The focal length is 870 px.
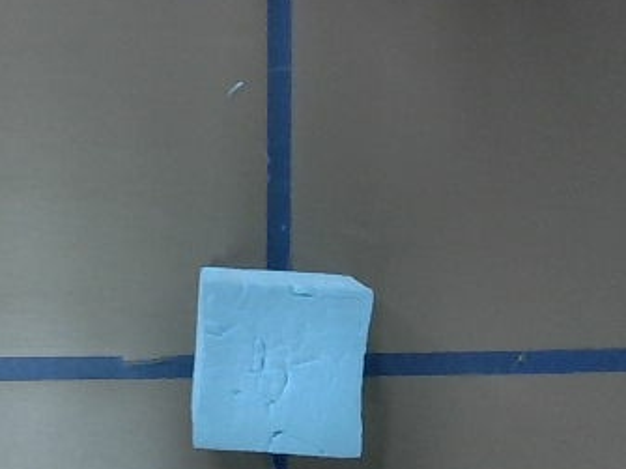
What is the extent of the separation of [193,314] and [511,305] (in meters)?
0.131

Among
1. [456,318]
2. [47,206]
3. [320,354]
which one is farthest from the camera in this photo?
[456,318]

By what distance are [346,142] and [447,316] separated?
0.271 ft

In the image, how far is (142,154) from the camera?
34.7 centimetres

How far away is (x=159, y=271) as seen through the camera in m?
0.350

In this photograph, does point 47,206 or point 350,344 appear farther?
point 47,206

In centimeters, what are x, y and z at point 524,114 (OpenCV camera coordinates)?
(8.4, -4.8, 36.4)

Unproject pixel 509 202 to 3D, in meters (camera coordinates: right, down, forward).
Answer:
(0.079, -0.013, 0.365)

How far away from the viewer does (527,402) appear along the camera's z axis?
1.215 ft

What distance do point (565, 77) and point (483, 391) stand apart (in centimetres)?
13.1

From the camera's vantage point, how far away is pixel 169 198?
0.349 metres

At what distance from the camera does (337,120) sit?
13.98 inches

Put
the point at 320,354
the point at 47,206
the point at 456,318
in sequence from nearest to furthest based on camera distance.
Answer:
the point at 320,354 < the point at 47,206 < the point at 456,318

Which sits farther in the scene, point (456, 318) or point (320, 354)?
point (456, 318)

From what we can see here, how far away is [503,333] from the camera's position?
0.368 m

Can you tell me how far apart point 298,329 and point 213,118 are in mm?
101

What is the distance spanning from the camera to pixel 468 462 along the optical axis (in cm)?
36.9

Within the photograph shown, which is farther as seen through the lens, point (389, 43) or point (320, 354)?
point (389, 43)

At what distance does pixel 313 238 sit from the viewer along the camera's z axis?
1.169 ft

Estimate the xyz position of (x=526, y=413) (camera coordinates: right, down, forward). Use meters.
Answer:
(0.088, 0.075, 0.370)

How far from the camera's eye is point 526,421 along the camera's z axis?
1.216 feet

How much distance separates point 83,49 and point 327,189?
0.113 m

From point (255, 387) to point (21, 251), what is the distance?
119mm
